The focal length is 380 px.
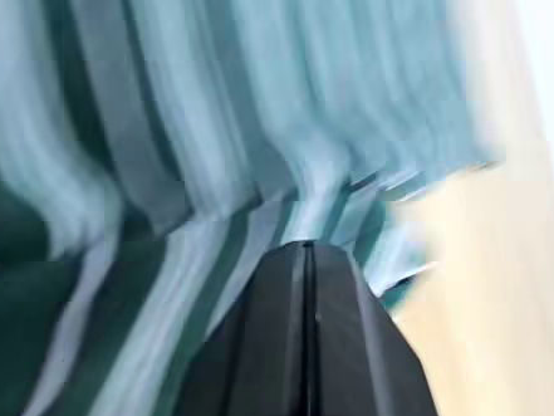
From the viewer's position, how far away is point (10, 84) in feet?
0.386

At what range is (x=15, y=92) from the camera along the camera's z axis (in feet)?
0.388

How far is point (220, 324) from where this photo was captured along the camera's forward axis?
0.218 feet

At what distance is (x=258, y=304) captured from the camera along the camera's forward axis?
0.066m

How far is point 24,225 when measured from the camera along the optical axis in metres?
0.121

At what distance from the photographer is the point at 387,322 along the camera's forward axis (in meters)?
0.066

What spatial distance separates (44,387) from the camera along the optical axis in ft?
0.384

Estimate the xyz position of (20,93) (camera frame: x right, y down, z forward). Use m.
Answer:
(-0.080, -0.035, 0.119)

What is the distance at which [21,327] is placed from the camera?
11.8 centimetres

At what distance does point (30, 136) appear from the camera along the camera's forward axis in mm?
122
